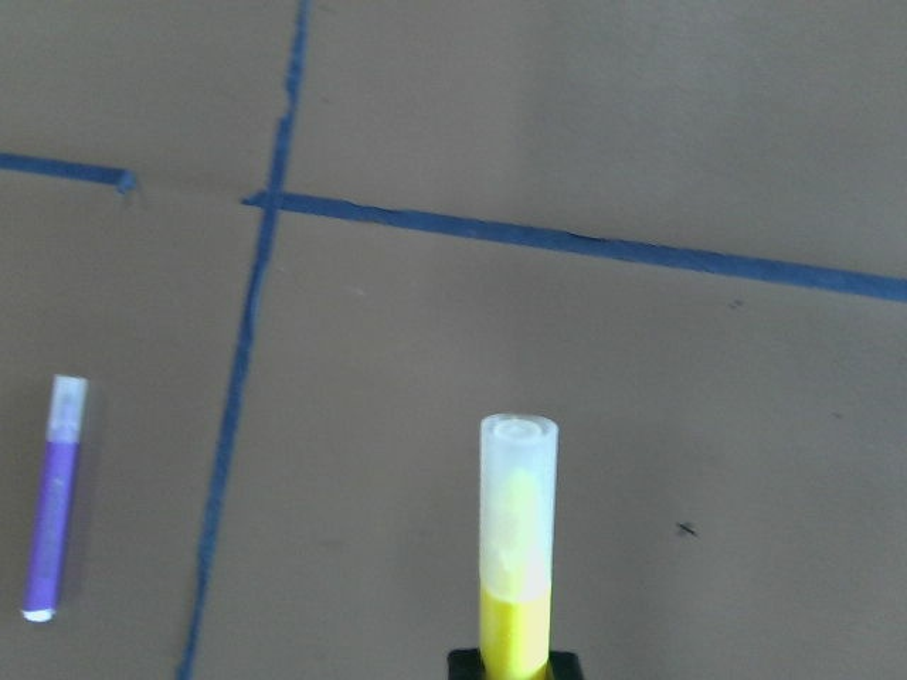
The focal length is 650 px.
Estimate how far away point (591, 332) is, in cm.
31.8
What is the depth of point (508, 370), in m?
0.33
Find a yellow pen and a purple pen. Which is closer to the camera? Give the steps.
Yellow pen: pixel (519, 568), depth ≈ 13.1 cm
Purple pen: pixel (53, 495), depth ≈ 35.8 cm
Comparison: 13.1 < 35.8
Answer: yellow pen
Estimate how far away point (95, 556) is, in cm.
36.3
